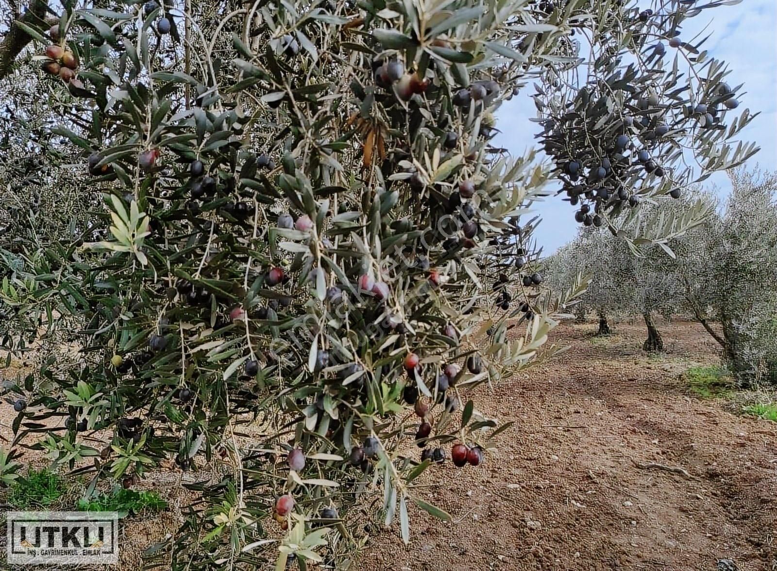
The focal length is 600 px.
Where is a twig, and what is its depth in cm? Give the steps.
Pixel: (662, 468)
Opposite edges: (632, 461), (690, 475)
Span in the image = √((690 - 632)² + (475 - 461)²) = 60 px
Actual span ≈ 33.5 cm
Depth = focal length × actual span / span in the image = 600 × 33.5 / 60 = 335.0 cm
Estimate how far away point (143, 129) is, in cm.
130.8
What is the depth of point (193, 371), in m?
1.453
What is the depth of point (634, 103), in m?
2.016
